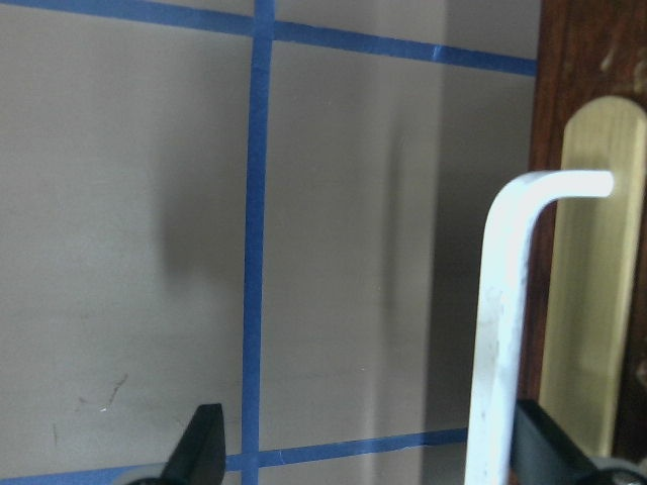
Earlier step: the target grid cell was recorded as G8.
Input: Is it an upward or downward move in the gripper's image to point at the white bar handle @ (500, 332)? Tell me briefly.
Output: Up, as the camera sees it.
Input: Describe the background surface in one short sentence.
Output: It is a plain greyish-beige surface marked with straight blue lines.
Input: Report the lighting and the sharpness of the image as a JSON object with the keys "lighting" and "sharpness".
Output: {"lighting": "dim and uneven, with soft shadows", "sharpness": "slightly soft"}
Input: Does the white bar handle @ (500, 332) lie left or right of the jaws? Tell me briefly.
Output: Hmm, right.
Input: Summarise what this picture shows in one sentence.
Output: A white curved bar handle stands out from a brown panel with a tan backing plate, next to a greyish surface crossed by blue lines, with dark gripper fingers at the bottom edge.
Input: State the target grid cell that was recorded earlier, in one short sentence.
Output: The recorded target grid cell was G8.
